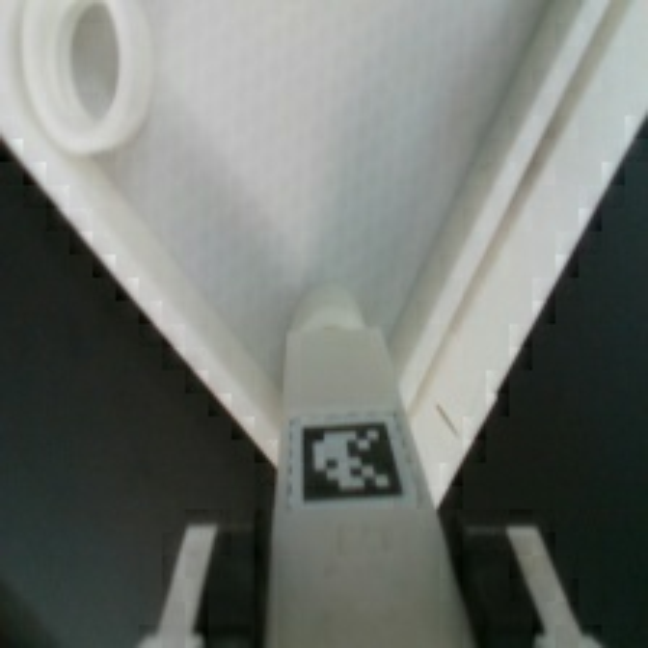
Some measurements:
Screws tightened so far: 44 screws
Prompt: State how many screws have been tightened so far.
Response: 44 screws

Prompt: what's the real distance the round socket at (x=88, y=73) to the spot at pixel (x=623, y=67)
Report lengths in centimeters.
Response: The 3D distance between the round socket at (x=88, y=73) and the spot at pixel (x=623, y=67) comes to 19 cm.

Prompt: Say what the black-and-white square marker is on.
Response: The black-and-white square marker is on the pale leg-like part at the bottom centre.

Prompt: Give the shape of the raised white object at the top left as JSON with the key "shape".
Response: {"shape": "ring"}

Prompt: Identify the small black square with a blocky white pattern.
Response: It is a fiducial marker, a printed tag that cameras can read.

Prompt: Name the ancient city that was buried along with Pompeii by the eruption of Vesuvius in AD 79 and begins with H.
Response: Herculaneum

